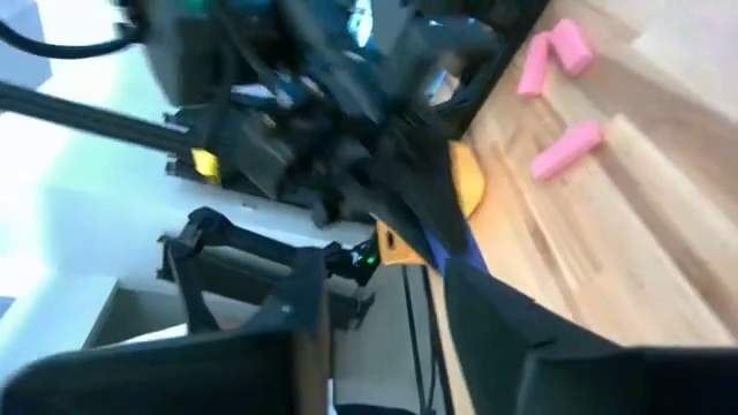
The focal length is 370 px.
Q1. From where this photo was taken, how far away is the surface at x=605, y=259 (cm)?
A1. 32.5 cm

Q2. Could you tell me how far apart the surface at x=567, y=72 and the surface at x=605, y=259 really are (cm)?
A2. 22.2 cm

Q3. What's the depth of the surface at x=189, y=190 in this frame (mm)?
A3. 3009 mm

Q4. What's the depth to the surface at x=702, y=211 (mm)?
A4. 262 mm

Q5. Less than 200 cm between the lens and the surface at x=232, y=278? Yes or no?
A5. no

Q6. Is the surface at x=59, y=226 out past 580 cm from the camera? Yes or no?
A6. no

